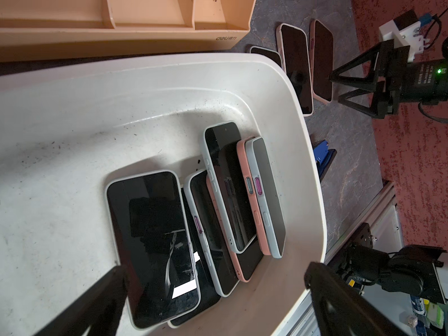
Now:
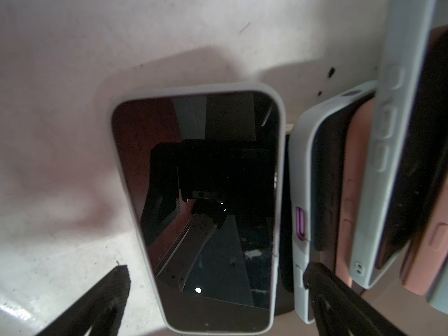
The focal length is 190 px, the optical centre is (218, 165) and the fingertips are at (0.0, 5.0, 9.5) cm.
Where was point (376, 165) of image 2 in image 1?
[214, 189]
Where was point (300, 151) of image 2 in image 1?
[187, 190]
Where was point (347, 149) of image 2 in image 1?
[208, 187]
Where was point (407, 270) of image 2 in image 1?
[259, 242]
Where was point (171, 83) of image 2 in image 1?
[131, 173]
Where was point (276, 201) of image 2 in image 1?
[183, 217]
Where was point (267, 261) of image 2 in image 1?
[186, 247]
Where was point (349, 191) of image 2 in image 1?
[215, 205]
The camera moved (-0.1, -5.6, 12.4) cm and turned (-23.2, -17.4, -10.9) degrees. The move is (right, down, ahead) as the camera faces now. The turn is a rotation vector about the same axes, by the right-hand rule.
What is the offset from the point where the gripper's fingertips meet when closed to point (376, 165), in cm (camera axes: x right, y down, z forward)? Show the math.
In image 1: (214, 189)
Lens distortion: small
Corrected for the turn = (214, 189) rotated by (23.2, 17.4, 10.9) degrees = (277, 114)
Shift in x = 277 - 376 = -99 px
Pixels from centre = 277 - 218 = 59 px
Depth = (focal length · move right - pixels from centre · move ahead) / shift = (190 · (-0.1) - 59 · 12.4) / (-99) = (-19 - 731.6) / (-99) = -750.6 / (-99) = 7.6 cm
Right of the camera = (x - centre x) · depth / focal length = (376 - 218) · 7.6 / 190 = 6.3 cm
Down from the camera = (y - centre y) · depth / focal length = (165 - 165) · 7.6 / 190 = 0.0 cm
Offset = (right, down, depth) - fingertips = (6.3, 0.0, 7.6) - (0.0, 5.0, 9.5) = (6.3, -5.0, -1.9) cm
Would closing now pinch that exact spot? no
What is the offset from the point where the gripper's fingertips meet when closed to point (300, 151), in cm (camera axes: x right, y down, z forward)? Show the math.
In image 1: (187, 190)
Lens distortion: small
Corrected for the turn = (187, 190) rotated by (23.2, 17.4, 10.9) degrees = (249, 111)
Shift in x = 249 - 300 = -51 px
Pixels from centre = 249 - 218 = 31 px
Depth = (focal length · move right - pixels from centre · move ahead) / shift = (190 · (-0.1) - 31 · 12.4) / (-51) = (-19 - 384.4) / (-51) = -403.4 / (-51) = 7.9 cm
Right of the camera = (x - centre x) · depth / focal length = (300 - 218) · 7.9 / 190 = 3.4 cm
Down from the camera = (y - centre y) · depth / focal length = (151 - 165) · 7.9 / 190 = -0.6 cm
Offset = (right, down, depth) - fingertips = (3.4, -0.6, 7.9) - (0.0, 5.0, 9.5) = (3.4, -5.6, -1.6) cm
Would closing now pinch that exact spot? no
